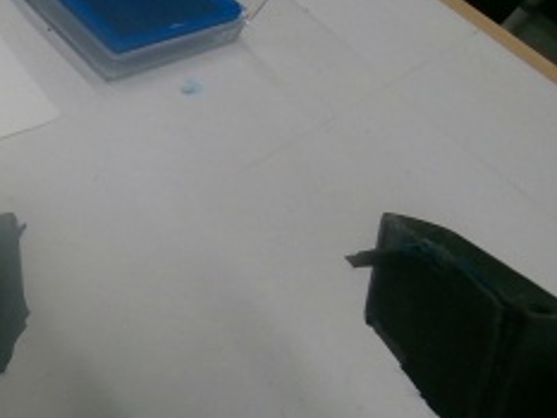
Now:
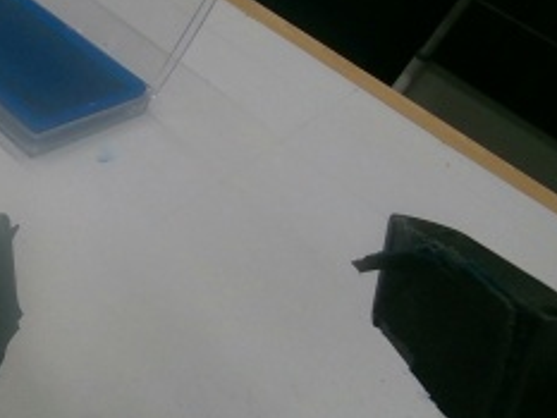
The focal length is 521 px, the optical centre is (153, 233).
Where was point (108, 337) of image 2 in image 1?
[189, 297]
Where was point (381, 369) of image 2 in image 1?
hidden
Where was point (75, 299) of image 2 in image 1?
[152, 250]
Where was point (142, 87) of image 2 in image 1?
[236, 9]
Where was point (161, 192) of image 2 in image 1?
[252, 133]
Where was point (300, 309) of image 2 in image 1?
hidden
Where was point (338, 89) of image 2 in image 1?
[455, 30]
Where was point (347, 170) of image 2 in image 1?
[465, 125]
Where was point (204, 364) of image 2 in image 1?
[297, 338]
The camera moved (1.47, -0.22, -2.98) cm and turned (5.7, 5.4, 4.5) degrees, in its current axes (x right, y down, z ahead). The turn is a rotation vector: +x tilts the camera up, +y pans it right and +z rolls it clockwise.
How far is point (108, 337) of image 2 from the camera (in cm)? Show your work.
Same point in image 1: (189, 297)
Lens distortion: small
With the camera's turn undone = (189, 297) rotated by (-5.7, -5.4, -4.5) degrees = (147, 349)
Disparity in x = 147 - 108 = 39 px
Pixels from centre = 147 - 153 = -6 px
Depth = (focal length * move right - pixels from centre * move ahead) / disparity = (521 * 1.47 - (-6) * (-2.98)) / 39 = (765.87 - 17.88) / 39 = 747.99 / 39 = 19.2 cm
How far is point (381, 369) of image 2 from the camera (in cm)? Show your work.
Same point in image 1: hidden, so can't triangulate
Estimated depth ≈ 22.3 cm
